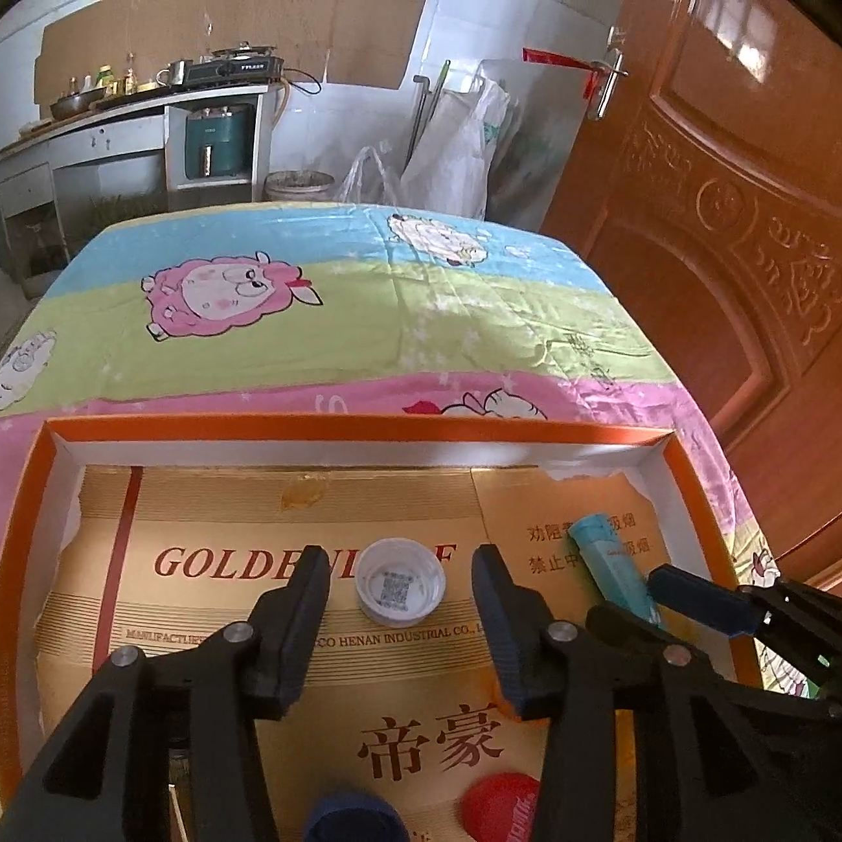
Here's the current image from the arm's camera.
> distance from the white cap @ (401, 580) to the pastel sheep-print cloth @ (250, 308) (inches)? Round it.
7 in
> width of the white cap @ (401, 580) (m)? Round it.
0.03 m
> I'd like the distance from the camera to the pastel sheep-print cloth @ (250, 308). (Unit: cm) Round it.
22 cm
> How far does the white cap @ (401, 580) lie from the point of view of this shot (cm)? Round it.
13 cm
